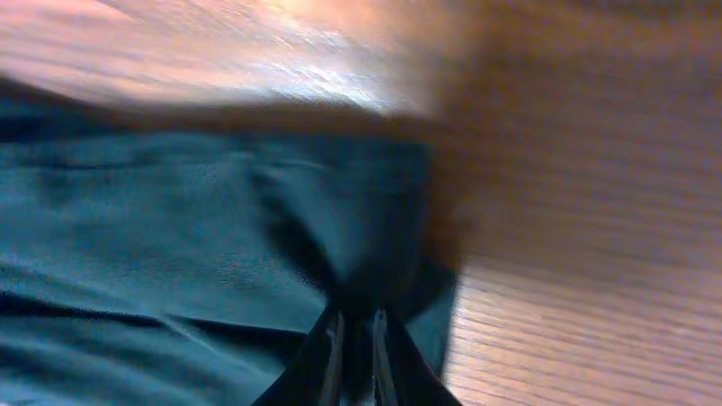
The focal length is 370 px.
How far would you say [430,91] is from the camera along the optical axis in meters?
0.084

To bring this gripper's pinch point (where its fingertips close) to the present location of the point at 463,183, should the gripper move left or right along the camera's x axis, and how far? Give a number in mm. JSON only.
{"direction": "right", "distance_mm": 26}

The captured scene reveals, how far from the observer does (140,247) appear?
4.73 inches

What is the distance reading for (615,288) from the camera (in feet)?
0.306

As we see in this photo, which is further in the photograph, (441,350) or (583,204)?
(441,350)

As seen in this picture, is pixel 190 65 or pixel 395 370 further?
pixel 190 65

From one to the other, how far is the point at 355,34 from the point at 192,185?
63 mm

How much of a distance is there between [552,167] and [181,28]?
0.317ft

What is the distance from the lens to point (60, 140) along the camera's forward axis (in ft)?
0.364

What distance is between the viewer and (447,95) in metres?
0.084

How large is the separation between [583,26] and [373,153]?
51 millimetres

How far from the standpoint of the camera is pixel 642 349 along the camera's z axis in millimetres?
99

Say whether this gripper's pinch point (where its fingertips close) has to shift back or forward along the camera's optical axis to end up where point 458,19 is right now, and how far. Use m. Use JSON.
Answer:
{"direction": "back", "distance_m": 0.018}

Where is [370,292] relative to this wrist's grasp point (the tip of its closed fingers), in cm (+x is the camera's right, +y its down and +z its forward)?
(0.4, -0.8, 1.2)

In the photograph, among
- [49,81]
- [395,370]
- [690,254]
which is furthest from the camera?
[49,81]

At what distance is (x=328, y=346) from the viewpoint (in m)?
0.074

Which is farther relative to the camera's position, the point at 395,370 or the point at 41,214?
the point at 41,214

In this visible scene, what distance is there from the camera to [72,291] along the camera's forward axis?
0.136 metres

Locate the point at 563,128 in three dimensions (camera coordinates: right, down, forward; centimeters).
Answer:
(4.6, -1.6, 8.1)

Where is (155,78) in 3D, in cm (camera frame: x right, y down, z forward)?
(-5.5, -3.3, 9.8)

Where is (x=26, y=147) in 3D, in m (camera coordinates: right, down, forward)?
(-0.104, -0.017, 0.114)

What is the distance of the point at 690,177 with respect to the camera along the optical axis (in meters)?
0.079

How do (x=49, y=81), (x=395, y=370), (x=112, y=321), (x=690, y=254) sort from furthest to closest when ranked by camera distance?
(x=112, y=321)
(x=49, y=81)
(x=690, y=254)
(x=395, y=370)

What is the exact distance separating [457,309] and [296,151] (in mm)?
64

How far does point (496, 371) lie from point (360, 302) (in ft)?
0.158

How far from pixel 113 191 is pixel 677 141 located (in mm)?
149

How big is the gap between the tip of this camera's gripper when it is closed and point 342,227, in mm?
29
